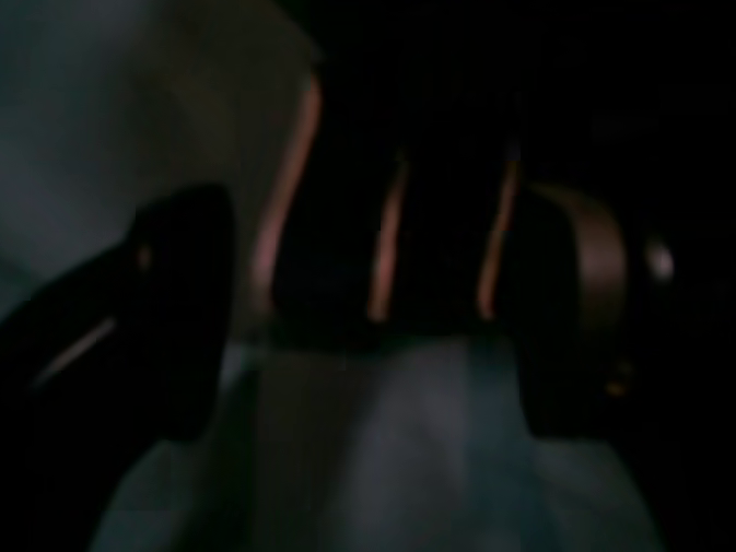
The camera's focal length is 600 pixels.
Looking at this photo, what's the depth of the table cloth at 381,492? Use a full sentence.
Seen from the camera, the table cloth at 381,492 lies at a depth of 15.5 centimeters.
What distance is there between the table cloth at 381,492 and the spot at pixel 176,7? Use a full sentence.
Measured point to point, the table cloth at 381,492 and the spot at pixel 176,7 are 14.1 centimeters apart.
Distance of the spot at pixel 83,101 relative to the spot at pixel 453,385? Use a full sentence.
A string stretched from the spot at pixel 453,385 to the spot at pixel 83,101 would measure 12.8 centimeters.
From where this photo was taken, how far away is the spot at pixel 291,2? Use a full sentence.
The camera is separated from the spot at pixel 291,2 by 15.7 centimeters.
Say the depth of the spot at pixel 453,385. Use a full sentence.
The estimated depth of the spot at pixel 453,385 from the camera is 15.0 centimeters.
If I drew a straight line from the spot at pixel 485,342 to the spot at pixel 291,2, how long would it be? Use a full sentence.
A straight line from the spot at pixel 485,342 to the spot at pixel 291,2 would be 10.1 centimeters long.
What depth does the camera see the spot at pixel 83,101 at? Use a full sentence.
The distance from the camera to the spot at pixel 83,101 is 17.0 centimeters.
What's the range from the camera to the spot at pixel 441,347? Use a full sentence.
The spot at pixel 441,347 appears at a camera distance of 15.0 centimeters.
